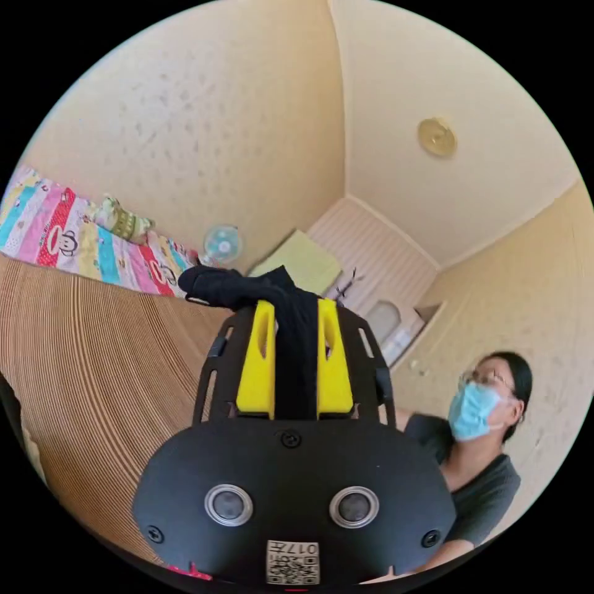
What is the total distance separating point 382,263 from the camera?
258.2 cm

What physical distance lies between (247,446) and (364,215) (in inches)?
124.18

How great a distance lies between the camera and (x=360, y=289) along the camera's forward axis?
2655mm

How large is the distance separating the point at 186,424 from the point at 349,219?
3.07 metres

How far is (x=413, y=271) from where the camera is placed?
251.6 centimetres

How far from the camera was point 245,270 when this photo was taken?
228.8cm

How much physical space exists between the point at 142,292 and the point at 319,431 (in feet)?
3.16

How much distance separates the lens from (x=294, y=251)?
245.6 cm

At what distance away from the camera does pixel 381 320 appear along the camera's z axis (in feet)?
8.77

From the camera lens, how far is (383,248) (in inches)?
101.07

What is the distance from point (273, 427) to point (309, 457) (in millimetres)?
15

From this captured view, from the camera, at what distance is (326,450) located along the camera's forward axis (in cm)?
4.3

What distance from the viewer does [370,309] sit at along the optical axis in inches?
105.55

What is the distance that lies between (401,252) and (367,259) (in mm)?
609

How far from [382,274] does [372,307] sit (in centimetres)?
55.9

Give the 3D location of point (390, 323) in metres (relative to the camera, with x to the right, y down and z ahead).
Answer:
(1.494, 0.339, 2.653)

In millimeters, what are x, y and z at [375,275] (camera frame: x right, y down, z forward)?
(1202, -447, 2609)

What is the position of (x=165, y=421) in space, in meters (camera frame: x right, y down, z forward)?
(-0.400, 0.352, 0.355)
